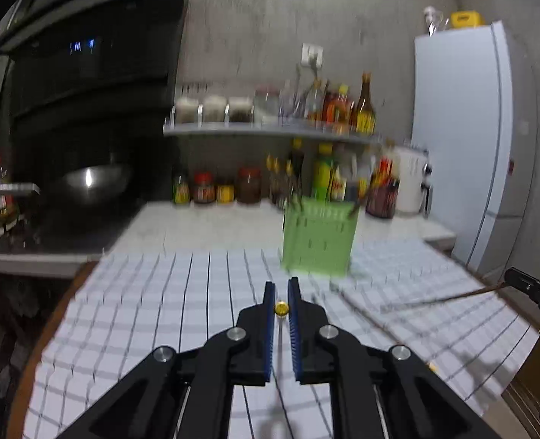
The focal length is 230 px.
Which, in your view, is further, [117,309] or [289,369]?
[117,309]

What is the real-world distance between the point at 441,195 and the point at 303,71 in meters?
0.779

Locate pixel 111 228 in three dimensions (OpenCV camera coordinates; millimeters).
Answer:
(-481, 19, 589)

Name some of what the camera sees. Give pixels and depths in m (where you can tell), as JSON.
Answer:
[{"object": "gold-tipped chopstick", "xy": [281, 308]}, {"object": "green holder", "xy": [319, 236], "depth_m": 0.436}]

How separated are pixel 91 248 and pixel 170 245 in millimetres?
226

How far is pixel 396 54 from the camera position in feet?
2.631

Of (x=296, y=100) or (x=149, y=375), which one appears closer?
(x=149, y=375)

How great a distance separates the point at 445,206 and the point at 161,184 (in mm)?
1178

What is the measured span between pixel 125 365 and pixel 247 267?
1.012 feet

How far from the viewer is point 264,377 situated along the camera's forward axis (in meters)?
0.063

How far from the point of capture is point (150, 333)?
0.919 feet

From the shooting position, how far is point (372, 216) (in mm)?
823

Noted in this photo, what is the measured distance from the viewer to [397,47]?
78.8 centimetres

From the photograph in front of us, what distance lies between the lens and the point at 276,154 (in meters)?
0.893

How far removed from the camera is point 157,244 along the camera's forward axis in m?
0.546

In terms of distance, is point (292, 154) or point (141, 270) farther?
point (292, 154)

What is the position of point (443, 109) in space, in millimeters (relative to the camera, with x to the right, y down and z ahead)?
(753, -499, 732)

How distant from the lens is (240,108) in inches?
28.51
